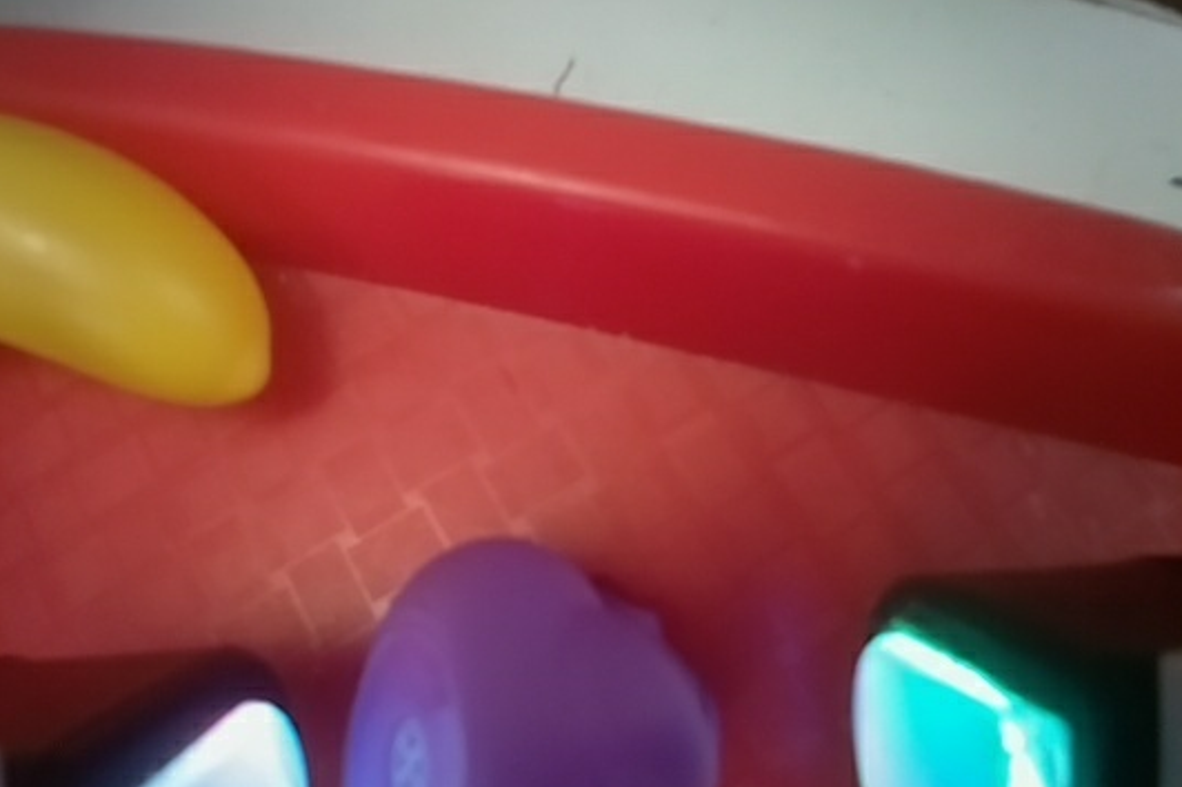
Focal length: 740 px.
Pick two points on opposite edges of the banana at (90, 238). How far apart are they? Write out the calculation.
Actual span: about 2.0 cm
Endpoints: (60, 360), (111, 155)
Apparent span = sqrt((111 - 60)^2 + (360 - 155)^2) = 211 px
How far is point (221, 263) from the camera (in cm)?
6.7
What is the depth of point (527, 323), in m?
0.080
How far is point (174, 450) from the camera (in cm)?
7.9
